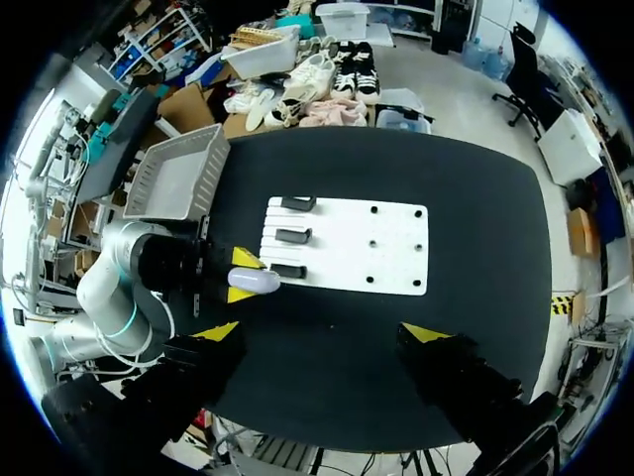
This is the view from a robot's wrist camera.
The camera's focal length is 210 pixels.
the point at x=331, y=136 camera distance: 41.2 cm
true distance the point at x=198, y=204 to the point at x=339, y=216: 29.5 cm
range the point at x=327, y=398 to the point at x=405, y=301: 22.7 cm
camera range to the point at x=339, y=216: 36.4 cm
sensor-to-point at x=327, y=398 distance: 31.5 cm
